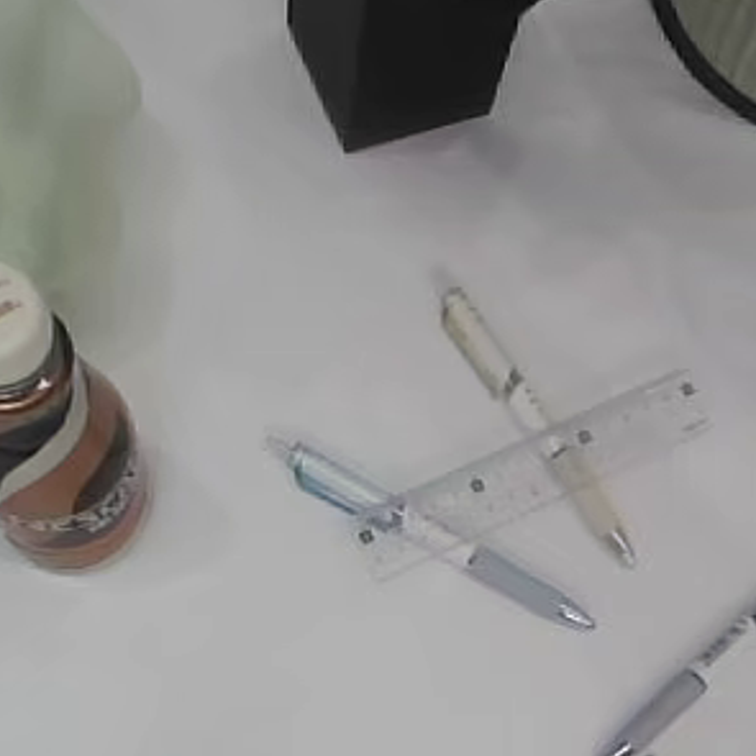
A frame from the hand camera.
Operator: The length of the ruler at (644, 421) is what? Tell me briefly.
Robot: Looks like 6.2 inches.
Operator: Could you estimate how far the ruler at (644, 421) is from the camera? Tell me briefly.
Robot: It's about 20.8 inches away.
Operator: What gripper opening do I need for the ruler at (644, 421)? Tell me briefly.
Robot: 1.1 inches or so.
